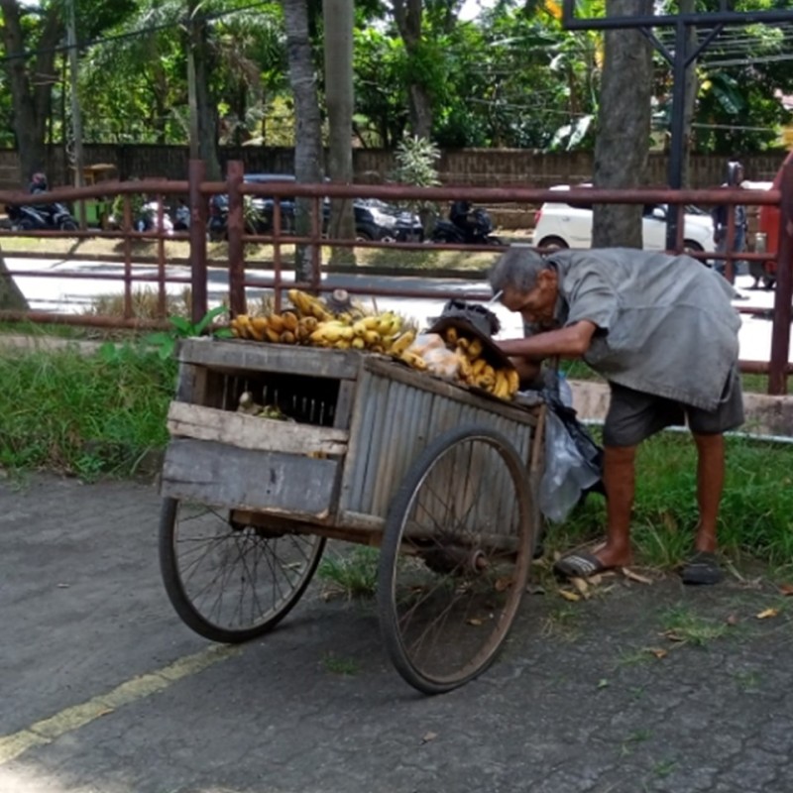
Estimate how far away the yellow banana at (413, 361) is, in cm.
441.0
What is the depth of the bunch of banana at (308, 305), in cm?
471.1
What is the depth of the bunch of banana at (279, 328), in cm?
451.2
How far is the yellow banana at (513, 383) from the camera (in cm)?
488.3
